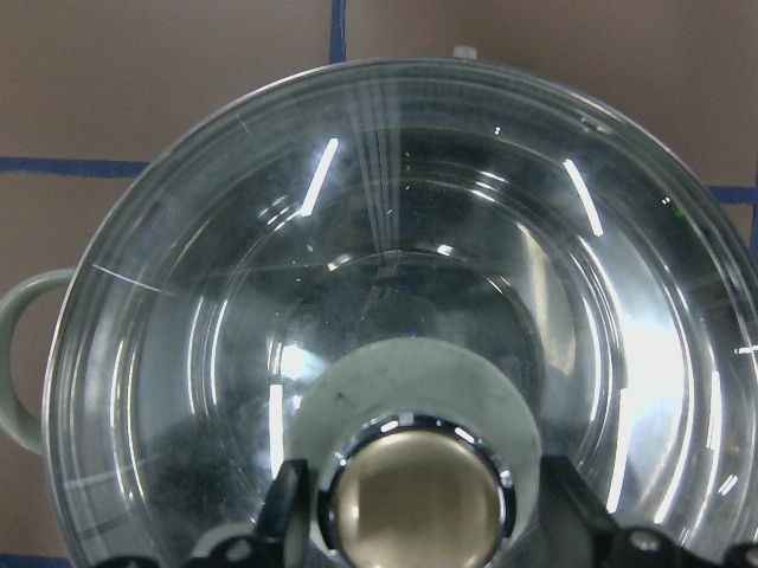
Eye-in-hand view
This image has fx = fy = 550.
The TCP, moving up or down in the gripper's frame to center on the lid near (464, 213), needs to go 0.08m up.
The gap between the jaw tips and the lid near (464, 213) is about 0.12m.
